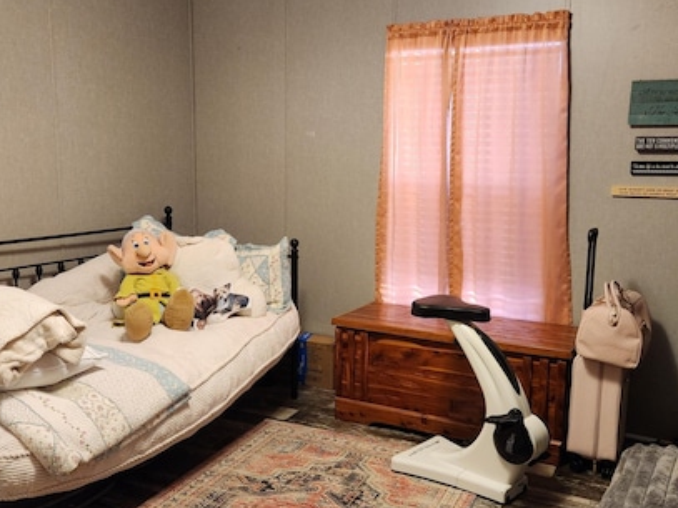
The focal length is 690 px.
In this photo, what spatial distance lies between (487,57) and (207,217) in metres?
2.06

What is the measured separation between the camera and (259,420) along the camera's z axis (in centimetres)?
360

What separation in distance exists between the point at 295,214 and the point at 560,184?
1594 mm

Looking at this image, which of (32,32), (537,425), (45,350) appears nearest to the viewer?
(45,350)

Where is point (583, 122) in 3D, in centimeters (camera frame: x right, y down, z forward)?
(121, -65, 337)

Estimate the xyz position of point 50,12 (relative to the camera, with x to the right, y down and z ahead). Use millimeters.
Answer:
(-1459, -1223, 3499)

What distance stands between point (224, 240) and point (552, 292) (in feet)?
5.84

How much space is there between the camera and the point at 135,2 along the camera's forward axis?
13.1ft

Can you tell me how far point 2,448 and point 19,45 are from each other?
2108 mm

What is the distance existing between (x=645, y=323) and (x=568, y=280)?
0.53 metres

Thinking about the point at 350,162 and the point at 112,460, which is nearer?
the point at 112,460

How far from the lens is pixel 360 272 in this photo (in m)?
4.06

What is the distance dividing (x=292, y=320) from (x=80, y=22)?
6.38 feet

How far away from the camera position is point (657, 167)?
3.22 m

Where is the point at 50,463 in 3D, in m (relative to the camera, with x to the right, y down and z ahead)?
(-0.87, 0.64, 2.09)

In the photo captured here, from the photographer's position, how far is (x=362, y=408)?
3.54 m

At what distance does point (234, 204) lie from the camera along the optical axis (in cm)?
442

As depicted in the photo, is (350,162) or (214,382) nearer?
(214,382)

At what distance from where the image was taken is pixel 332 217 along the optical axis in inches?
162

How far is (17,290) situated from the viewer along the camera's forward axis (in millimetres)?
2400

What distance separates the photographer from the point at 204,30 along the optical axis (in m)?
4.37

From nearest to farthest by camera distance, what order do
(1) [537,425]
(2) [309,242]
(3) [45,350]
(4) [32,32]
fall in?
(3) [45,350] < (1) [537,425] < (4) [32,32] < (2) [309,242]
